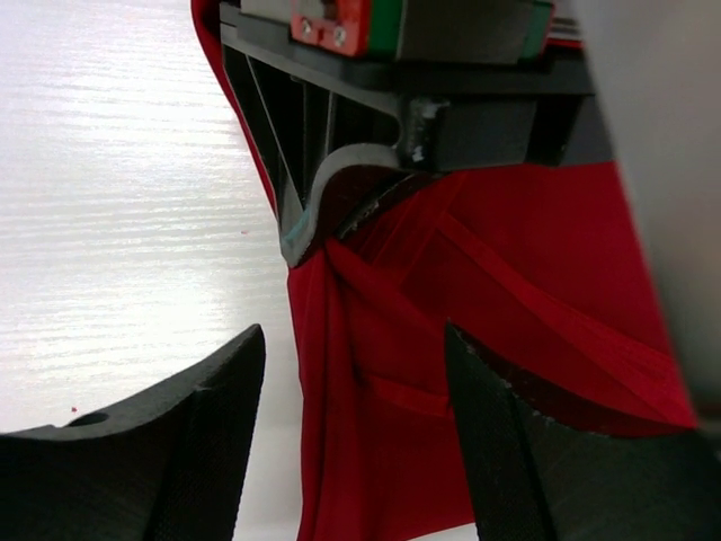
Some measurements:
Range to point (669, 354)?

19.8 cm, roughly.

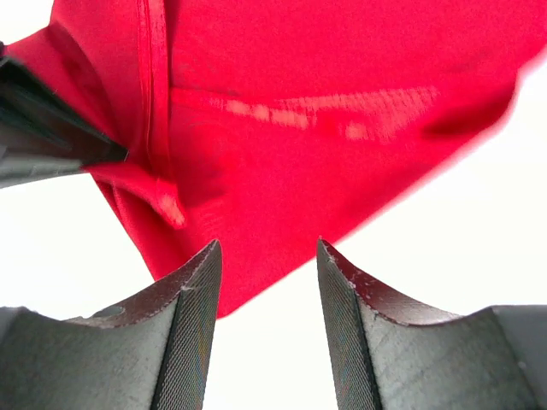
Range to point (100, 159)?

20.9 cm, roughly.

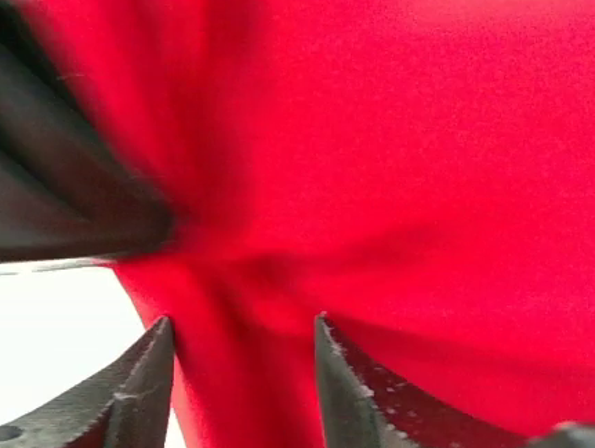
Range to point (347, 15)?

13.4 cm, roughly.

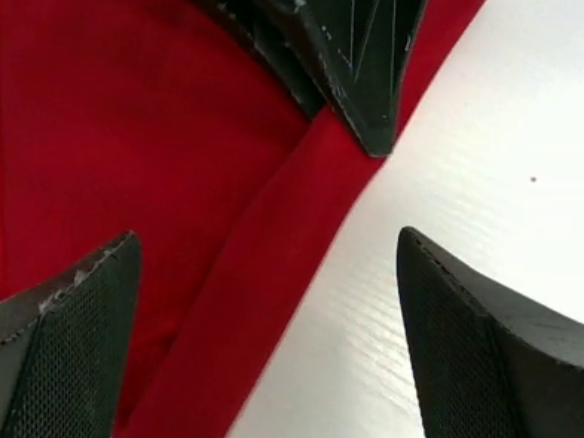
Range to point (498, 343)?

8.7 cm, roughly.

